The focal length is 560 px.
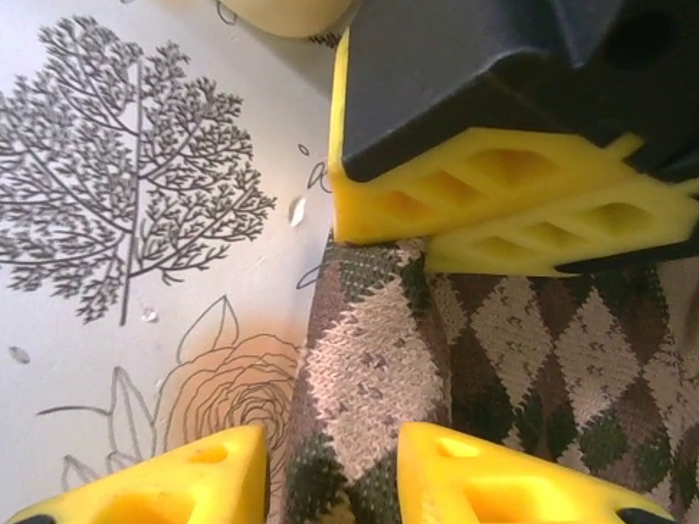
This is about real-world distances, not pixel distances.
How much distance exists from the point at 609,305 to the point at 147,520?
0.419ft

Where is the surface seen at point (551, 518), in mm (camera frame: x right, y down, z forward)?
(25, 31, 70)

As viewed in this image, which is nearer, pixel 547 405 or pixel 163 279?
pixel 163 279

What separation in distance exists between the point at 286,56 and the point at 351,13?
2.3cm

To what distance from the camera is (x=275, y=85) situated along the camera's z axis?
0.421ft

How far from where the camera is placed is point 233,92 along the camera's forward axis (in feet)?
0.404

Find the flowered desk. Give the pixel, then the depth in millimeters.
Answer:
[33,324], 100 millimeters

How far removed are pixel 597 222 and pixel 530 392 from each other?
0.225ft

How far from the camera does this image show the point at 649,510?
0.066m

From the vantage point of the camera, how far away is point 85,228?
0.106 m

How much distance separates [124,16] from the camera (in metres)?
0.113

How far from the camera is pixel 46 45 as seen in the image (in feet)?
0.346

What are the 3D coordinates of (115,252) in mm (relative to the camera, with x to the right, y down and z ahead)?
(-46, -2, 108)

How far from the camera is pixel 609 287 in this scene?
155 mm

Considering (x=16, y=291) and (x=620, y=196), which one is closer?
(x=620, y=196)

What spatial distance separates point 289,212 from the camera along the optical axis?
0.127 meters

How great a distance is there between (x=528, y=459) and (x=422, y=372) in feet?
0.092

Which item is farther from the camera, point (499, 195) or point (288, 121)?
point (288, 121)
